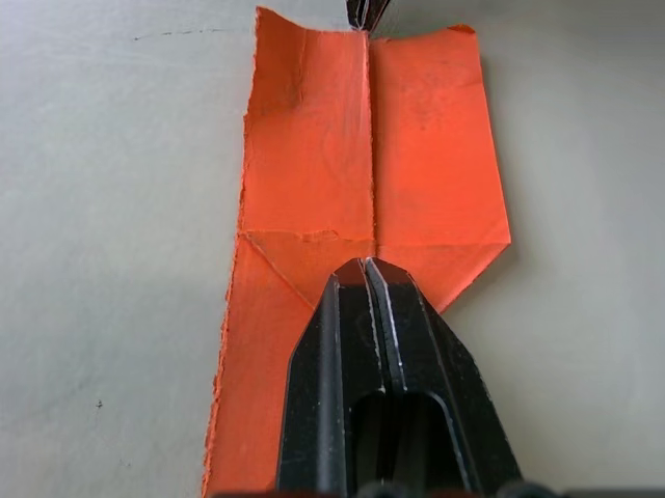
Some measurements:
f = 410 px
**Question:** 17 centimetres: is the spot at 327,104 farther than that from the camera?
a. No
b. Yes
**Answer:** a

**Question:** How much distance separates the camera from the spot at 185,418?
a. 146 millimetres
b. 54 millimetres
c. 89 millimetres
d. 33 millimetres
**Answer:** c

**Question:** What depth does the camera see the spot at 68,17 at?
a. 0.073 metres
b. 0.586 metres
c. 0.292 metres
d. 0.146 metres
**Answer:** d

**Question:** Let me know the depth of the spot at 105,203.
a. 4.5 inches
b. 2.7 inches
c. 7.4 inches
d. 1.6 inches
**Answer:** a

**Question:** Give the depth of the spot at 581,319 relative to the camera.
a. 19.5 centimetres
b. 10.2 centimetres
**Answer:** b

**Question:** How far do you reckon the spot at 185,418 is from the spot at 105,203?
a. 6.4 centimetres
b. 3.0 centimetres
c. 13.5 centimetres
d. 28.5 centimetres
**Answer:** a

